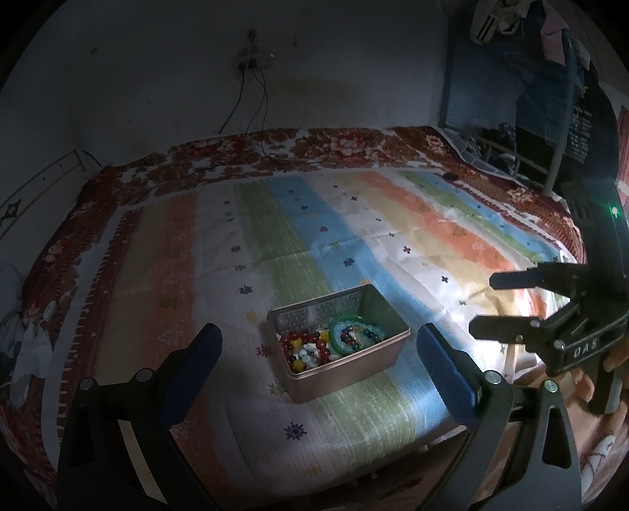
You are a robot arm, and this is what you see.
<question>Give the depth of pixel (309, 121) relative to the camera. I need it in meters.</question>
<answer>1.084</answer>
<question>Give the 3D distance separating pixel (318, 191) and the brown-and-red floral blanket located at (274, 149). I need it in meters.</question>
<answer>0.436</answer>
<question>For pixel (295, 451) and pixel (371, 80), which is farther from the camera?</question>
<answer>pixel (371, 80)</answer>
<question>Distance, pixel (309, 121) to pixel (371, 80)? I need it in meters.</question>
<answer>0.432</answer>
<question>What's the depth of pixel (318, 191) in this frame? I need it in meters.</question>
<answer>0.690</answer>
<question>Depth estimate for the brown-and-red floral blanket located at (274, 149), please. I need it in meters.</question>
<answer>0.965</answer>
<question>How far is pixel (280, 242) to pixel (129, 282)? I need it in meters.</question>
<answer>0.324</answer>
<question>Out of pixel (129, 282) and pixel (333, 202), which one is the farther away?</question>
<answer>pixel (333, 202)</answer>
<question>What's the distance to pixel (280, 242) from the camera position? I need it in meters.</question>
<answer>0.485</answer>
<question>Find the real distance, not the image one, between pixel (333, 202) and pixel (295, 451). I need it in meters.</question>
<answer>0.569</answer>
